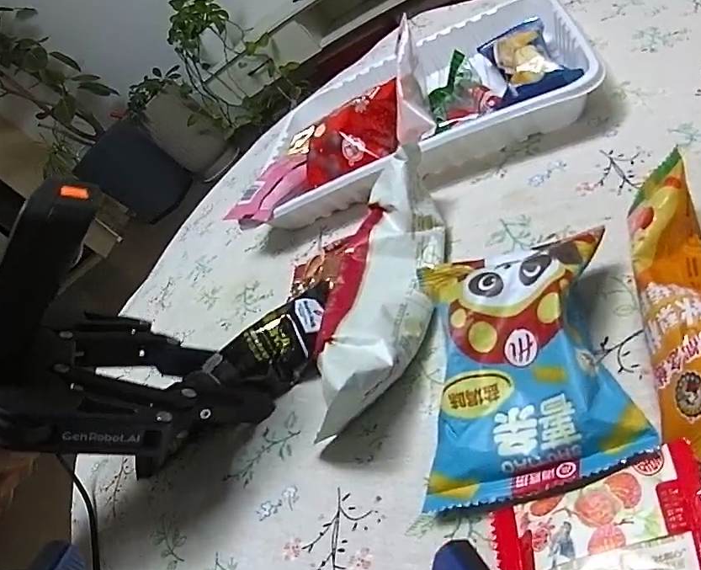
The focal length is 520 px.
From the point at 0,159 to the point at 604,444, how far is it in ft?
11.173

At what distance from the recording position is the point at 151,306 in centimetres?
48.6

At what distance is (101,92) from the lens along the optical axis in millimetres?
2251

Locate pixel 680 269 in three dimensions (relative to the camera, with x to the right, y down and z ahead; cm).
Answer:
(12.0, -1.3, 16.1)

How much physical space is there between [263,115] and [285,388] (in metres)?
2.134

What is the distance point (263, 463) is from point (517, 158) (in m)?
0.222

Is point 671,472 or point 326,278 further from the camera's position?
point 326,278

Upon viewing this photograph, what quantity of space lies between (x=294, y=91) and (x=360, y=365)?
2051 millimetres

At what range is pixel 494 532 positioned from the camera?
0.152m

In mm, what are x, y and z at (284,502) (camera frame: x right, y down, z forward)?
(-29, 98, 218)

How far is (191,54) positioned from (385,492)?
90.38 inches

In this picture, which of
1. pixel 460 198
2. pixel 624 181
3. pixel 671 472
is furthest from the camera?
pixel 460 198

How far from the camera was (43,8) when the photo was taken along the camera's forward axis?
2.097m

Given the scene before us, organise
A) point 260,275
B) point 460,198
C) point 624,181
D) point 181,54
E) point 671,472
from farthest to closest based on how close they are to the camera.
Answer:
1. point 181,54
2. point 260,275
3. point 460,198
4. point 624,181
5. point 671,472

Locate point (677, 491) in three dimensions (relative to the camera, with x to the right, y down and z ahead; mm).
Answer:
(98, 51, 119)

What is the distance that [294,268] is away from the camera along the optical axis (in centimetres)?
36.0

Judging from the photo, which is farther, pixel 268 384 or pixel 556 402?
pixel 268 384

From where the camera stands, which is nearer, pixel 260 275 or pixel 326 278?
pixel 326 278

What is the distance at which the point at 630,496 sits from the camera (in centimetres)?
12.5

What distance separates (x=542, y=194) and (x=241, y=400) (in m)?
0.190

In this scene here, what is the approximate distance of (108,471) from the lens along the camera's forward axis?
33.1 cm

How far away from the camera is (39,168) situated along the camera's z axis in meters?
2.773

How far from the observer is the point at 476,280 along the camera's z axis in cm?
18.6
